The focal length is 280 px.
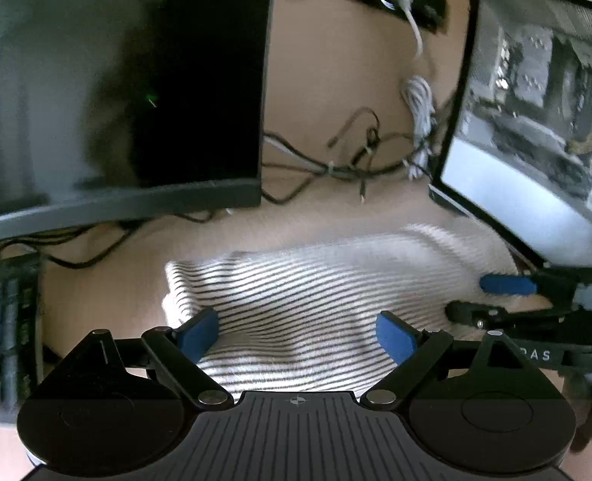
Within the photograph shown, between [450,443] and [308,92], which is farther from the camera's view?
[308,92]

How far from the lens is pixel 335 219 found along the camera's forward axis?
0.356 m

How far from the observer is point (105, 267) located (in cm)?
23.6

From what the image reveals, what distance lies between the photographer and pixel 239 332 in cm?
13.3

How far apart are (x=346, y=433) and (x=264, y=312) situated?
0.101m

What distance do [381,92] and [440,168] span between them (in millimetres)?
163

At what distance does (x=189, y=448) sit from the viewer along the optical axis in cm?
4.2

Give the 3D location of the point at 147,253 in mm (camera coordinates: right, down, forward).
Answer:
(-150, 12, 262)

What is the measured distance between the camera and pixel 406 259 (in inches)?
7.74

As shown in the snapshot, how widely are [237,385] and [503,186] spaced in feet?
1.387

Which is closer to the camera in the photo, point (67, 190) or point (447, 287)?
point (67, 190)

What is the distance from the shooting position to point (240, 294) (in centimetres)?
14.8

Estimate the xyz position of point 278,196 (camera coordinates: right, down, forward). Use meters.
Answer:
(-0.023, -0.057, 0.372)

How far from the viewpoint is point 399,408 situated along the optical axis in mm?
57

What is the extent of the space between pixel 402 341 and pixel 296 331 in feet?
0.186

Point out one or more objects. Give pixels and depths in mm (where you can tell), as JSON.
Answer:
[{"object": "keyboard", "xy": [13, 329]}, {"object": "striped garment", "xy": [315, 295], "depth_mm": 157}, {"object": "lit monitor", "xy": [525, 146], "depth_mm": 302}, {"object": "tan desk", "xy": [326, 100], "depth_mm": 365}, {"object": "dark monitor", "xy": [162, 108], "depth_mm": 133}]

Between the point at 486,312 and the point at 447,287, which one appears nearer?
the point at 486,312

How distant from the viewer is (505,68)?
0.910ft
